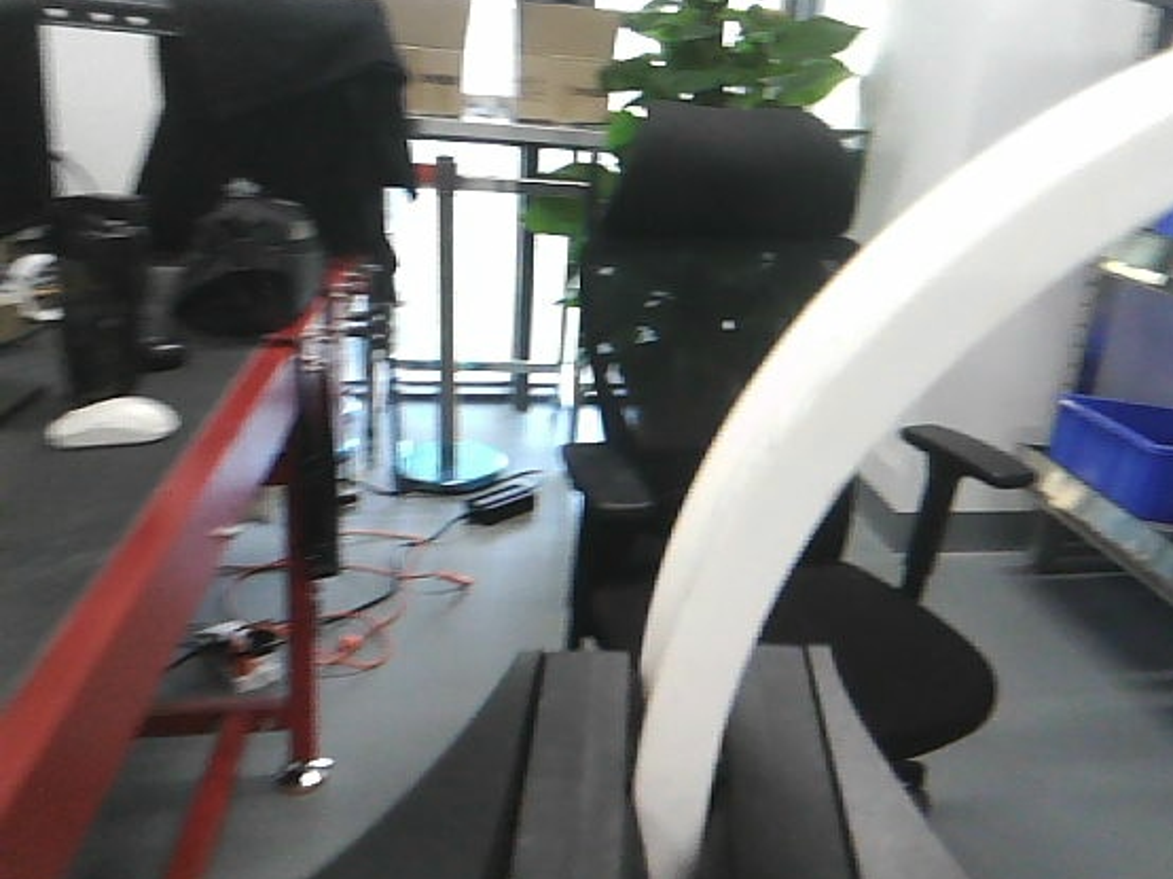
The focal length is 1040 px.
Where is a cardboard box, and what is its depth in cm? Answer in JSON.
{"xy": [566, 41], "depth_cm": 242.5}
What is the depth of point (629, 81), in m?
2.362
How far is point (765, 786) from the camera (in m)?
0.085
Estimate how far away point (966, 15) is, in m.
2.164
